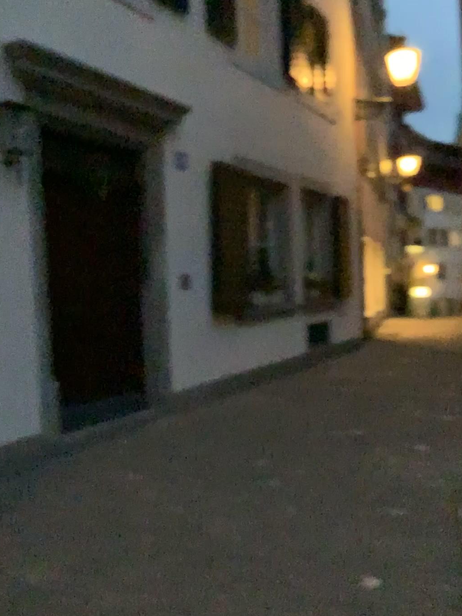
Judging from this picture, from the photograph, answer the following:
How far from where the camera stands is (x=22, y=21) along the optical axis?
4.70 metres

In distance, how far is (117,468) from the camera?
476 cm

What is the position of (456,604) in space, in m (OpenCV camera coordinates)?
(0.89, 1.17, 2.93)

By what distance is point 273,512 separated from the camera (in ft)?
13.0

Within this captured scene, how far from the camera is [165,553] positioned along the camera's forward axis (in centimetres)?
340

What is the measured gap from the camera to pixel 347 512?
3.98 m

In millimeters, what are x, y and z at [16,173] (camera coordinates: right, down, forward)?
(-1385, -864, 4681)

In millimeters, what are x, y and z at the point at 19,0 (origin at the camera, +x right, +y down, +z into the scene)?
(-1365, -1979, 4688)

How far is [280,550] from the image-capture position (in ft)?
11.3

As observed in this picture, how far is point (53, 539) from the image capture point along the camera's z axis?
3570 mm

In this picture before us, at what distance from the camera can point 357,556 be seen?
11.1ft

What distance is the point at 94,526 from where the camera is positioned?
12.3 feet
